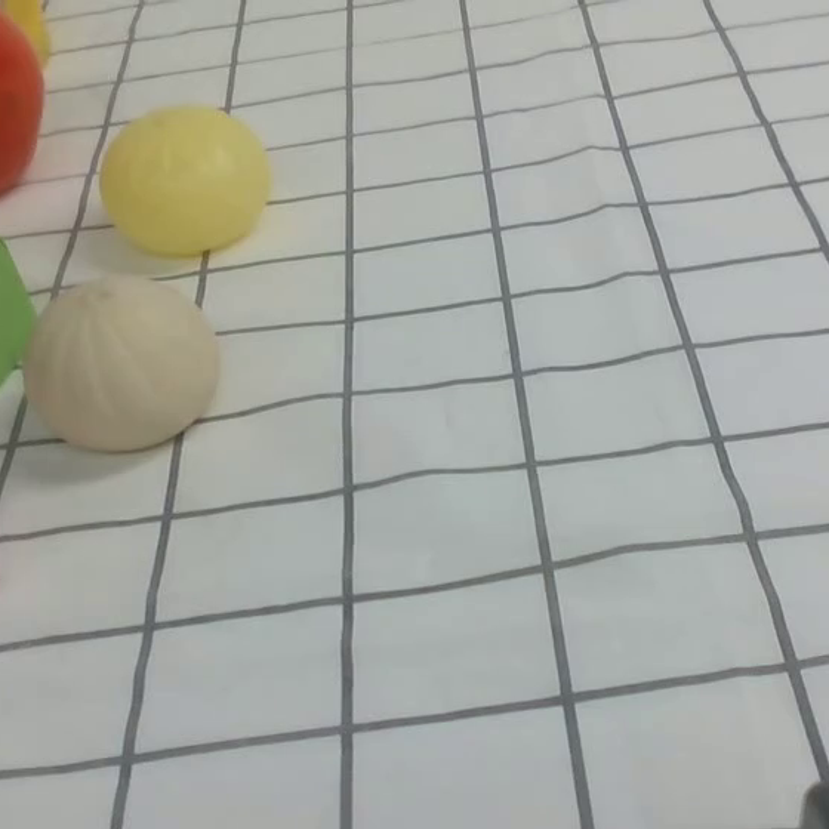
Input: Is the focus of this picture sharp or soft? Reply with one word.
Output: Soft
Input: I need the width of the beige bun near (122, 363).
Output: 52 mm
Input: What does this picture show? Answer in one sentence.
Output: A beige bun-shaped object with pleats and a rounded yellow object sit on a checked cloth, with parts of red, green and yellow objects at the left edge.
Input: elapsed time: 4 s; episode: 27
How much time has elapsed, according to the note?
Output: The elapsed time is 4 s.
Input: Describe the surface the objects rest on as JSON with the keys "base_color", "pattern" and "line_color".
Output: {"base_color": "white", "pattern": "grid", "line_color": "gray"}
